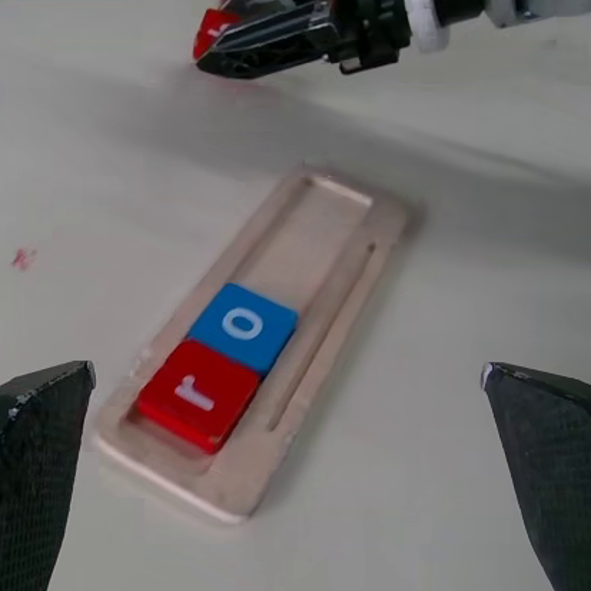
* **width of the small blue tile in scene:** 3 cm
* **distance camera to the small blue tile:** 20 cm
